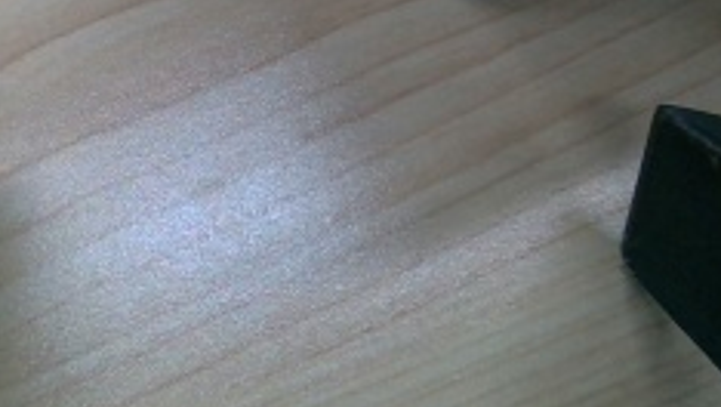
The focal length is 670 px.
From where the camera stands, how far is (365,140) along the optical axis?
106 mm

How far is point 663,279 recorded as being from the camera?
0.092m

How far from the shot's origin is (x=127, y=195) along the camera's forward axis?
0.098m

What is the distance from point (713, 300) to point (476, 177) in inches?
1.40

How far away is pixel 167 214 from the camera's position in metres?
0.098

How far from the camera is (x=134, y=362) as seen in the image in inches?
3.62

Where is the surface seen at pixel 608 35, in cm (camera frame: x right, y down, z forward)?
(4.1, -2.9, 11.8)

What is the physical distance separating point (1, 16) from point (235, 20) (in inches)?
1.56

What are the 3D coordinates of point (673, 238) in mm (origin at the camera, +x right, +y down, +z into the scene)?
(37, 4, 87)

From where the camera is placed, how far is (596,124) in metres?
0.113

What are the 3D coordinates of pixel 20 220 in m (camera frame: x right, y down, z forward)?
(-0.051, 0.003, 0.094)

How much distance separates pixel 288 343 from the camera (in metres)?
0.096

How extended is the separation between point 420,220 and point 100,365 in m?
0.051

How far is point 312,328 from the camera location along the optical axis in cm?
9.7

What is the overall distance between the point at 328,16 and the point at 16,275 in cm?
6.4

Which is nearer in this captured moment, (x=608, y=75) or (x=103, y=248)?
(x=103, y=248)

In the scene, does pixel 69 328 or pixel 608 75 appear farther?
pixel 608 75

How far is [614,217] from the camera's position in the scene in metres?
0.109

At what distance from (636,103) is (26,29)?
3.99 inches
